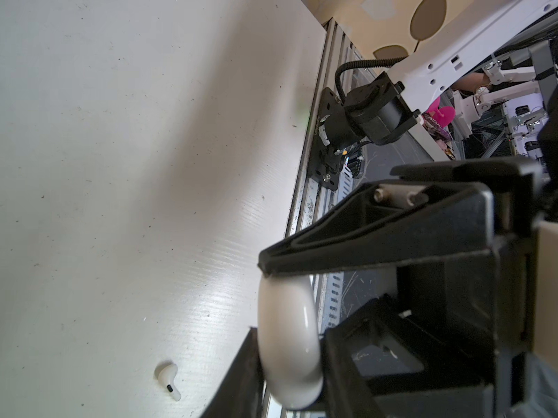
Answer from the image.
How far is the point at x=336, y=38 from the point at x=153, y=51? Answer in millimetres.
434 mm
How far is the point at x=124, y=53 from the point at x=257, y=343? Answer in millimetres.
312 mm
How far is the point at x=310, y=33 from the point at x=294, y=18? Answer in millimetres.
43 mm
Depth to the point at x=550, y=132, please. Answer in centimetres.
13.1 cm
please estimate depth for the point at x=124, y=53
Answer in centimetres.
26.3 cm
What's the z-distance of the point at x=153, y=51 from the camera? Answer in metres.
0.282 m
